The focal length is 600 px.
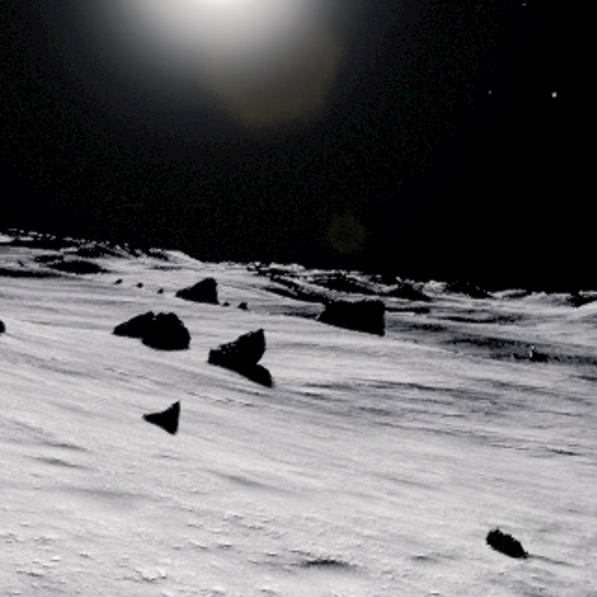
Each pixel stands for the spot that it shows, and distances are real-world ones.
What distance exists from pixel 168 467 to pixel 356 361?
115 ft

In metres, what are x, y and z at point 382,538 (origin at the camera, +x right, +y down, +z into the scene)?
(0.95, 2.66, 6.39)

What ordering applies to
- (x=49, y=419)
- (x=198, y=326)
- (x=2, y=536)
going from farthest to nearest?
1. (x=198, y=326)
2. (x=49, y=419)
3. (x=2, y=536)

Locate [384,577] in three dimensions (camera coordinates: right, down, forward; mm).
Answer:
(746, 2385, 4935)

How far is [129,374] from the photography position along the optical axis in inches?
766

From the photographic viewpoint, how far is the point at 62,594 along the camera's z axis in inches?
134

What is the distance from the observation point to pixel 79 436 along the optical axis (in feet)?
28.4

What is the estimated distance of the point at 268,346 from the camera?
49854 mm

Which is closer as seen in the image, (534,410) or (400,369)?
(534,410)

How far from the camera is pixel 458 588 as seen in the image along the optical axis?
505 centimetres

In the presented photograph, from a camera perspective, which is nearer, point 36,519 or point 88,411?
point 36,519

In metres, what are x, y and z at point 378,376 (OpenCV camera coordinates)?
(4.93, 4.81, 34.91)

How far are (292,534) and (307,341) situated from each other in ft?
175

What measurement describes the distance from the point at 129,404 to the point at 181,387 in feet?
19.3

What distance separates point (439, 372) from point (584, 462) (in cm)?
2221

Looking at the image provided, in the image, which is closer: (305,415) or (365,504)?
(365,504)

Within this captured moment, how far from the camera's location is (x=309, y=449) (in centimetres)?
1298

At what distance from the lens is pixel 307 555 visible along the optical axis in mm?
5148

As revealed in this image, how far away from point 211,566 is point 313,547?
136cm

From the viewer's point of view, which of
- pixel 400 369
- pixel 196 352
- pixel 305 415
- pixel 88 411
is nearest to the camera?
pixel 88 411

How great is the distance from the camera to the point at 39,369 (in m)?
15.8

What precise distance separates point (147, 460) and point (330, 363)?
105 feet

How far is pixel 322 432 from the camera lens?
52.6 feet
